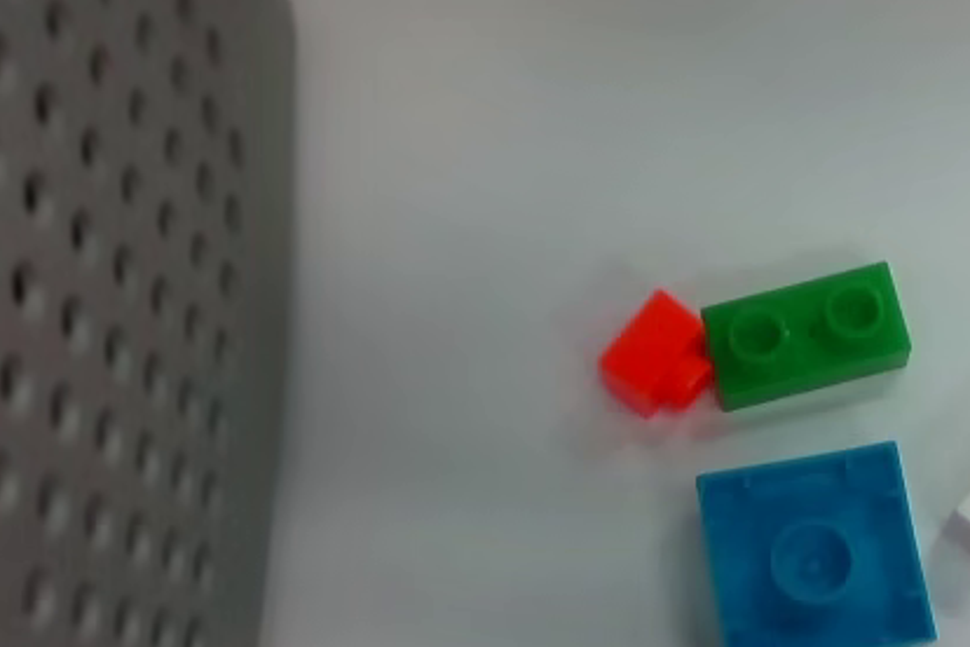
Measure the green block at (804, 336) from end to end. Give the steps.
Real size ~ 3.1 cm
Edge pixels: (712, 360), (900, 312)
Size in the image = sqrt((900 - 712)**2 + (360 - 312)**2) = 194 px
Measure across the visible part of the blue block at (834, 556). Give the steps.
Real size ~ 3.2 cm
Edge pixels: (712, 579), (915, 542)
Size in the image = sqrt((915 - 712)**2 + (579 - 542)**2) = 206 px
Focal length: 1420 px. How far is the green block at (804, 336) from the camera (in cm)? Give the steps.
Distance = focal length * real size / size in the image = 1420 * 3.1 / 194 = 22.7 cm
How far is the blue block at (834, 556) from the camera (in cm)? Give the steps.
Distance = focal length * real size / size in the image = 1420 * 3.2 / 206 = 22.1 cm
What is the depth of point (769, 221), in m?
0.245
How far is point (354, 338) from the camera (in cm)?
24.5
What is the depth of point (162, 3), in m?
0.187
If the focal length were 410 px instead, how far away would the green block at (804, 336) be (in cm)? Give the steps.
Distance = focal length * real size / size in the image = 410 * 3.1 / 194 = 6.6 cm
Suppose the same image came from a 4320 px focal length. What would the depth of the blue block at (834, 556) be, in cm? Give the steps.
Distance = focal length * real size / size in the image = 4320 * 3.2 / 206 = 67.1 cm
